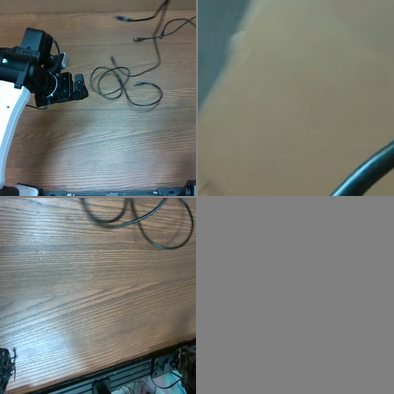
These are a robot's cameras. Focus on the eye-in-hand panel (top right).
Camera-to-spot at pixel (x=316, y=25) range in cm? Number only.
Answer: 54.6
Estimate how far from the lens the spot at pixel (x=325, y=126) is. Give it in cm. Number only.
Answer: 65.7
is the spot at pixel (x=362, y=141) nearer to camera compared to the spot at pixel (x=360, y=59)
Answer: no
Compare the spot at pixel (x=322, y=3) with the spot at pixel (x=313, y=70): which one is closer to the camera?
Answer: spot at pixel (x=322, y=3)
